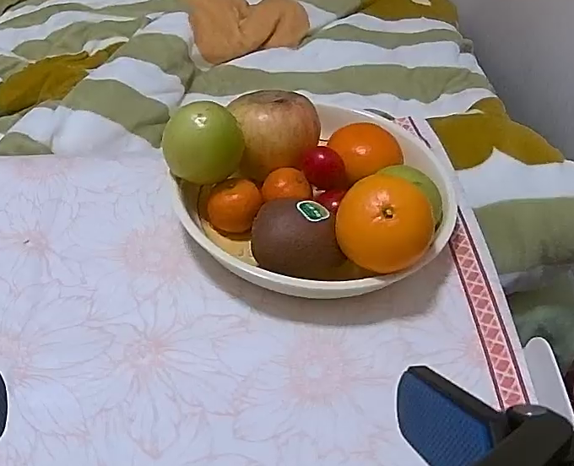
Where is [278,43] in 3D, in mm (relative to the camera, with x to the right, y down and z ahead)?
(-8, -313, 1015)

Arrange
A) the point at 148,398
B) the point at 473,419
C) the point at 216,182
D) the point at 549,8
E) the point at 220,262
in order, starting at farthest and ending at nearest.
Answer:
the point at 549,8, the point at 216,182, the point at 220,262, the point at 148,398, the point at 473,419

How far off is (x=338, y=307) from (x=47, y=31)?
0.841 metres

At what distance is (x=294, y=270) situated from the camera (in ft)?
1.265

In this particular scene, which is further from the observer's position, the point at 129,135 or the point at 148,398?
the point at 129,135

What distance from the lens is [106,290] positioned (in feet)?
1.278

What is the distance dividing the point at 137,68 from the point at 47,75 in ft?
0.448

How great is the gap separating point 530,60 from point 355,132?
2.677 feet

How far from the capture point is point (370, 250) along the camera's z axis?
36.1 cm

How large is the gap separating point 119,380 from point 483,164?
474mm

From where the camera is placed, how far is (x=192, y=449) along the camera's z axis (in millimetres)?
318

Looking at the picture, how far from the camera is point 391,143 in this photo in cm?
45.1

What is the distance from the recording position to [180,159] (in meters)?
0.403

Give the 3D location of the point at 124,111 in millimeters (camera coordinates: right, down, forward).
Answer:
(-208, -159, 789)

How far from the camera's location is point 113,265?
40.6cm

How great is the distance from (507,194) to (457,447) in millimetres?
583

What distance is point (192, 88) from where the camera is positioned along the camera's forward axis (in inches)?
36.36

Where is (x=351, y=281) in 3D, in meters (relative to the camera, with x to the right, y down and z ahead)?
(0.041, 0.030, 0.398)

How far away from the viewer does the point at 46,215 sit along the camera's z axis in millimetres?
434

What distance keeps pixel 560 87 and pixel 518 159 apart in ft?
1.477

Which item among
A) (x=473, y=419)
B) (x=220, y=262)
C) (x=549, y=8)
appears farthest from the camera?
(x=549, y=8)

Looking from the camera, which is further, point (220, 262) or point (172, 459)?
point (220, 262)

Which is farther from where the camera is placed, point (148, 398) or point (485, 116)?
point (485, 116)
